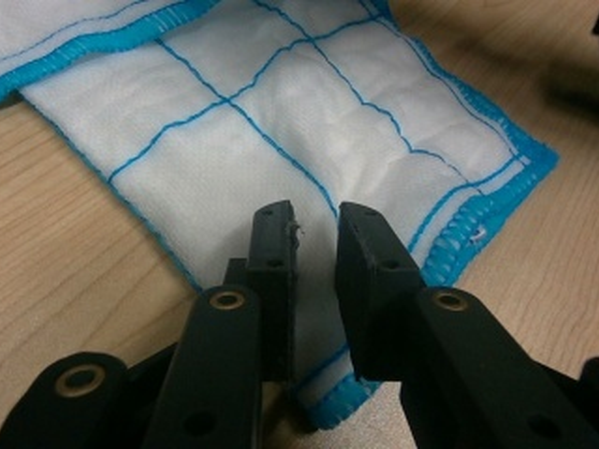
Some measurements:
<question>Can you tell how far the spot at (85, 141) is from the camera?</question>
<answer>about 11.3 cm</answer>
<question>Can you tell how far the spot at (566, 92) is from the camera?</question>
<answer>about 18.7 cm</answer>
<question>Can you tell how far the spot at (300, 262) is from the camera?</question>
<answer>about 9.8 cm</answer>
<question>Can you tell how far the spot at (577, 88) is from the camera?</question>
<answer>about 19.1 cm</answer>
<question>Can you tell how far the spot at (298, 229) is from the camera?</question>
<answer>about 10.2 cm</answer>
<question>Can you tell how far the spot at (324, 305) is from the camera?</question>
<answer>about 9.4 cm</answer>
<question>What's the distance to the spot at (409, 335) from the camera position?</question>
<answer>about 7.2 cm</answer>
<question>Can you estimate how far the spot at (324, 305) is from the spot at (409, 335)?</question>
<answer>about 2.5 cm</answer>
